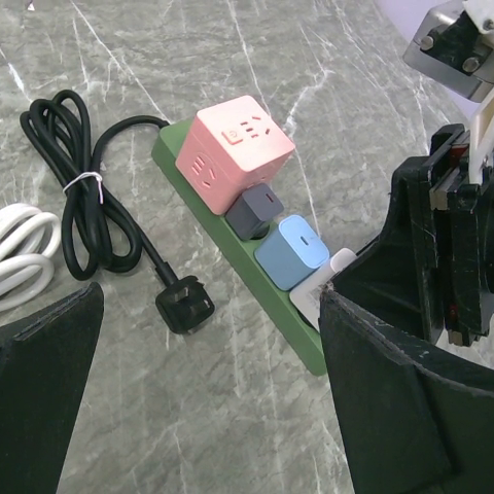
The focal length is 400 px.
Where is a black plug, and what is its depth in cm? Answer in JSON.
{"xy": [184, 306], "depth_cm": 29.1}
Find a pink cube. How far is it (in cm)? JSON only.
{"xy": [235, 148], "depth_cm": 28.6}
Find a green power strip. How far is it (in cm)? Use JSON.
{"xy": [304, 339], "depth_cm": 31.7}
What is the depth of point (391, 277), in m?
0.225
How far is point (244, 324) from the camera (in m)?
0.327
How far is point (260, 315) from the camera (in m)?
0.337
